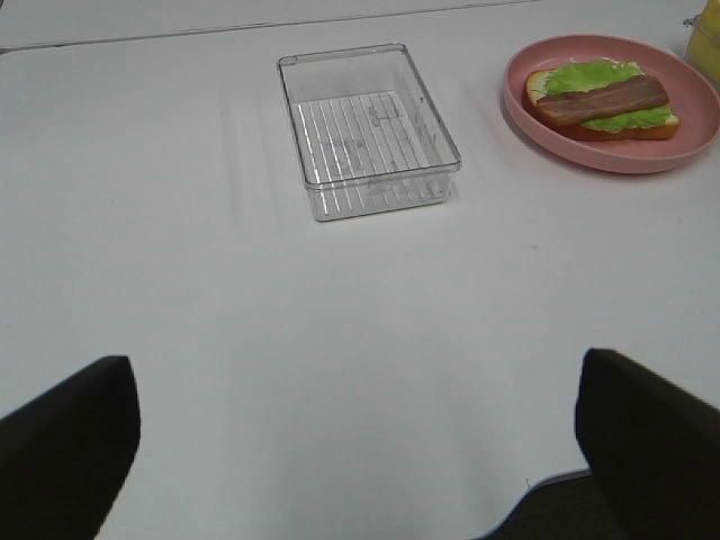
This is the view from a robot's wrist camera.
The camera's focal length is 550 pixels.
In the real scene, point 25,360 and point 338,326 are separated by 22.1 centimetres, point to point.
In the real scene, point 376,217 and point 410,524 are separated by 24.6 centimetres, point to point.
In the real scene, point 611,119 and point 66,518 are separated by 54.9 centimetres, point to point.
The depth of point 338,326 exceeds that of point 410,524 by 8.7 centimetres.
The photo places point 716,110 at a depth of 54.2 centimetres.
Of point 66,518 and point 25,360, the more remote from the camera is point 25,360.
The photo places point 611,119 at a depth of 53.1 centimetres.
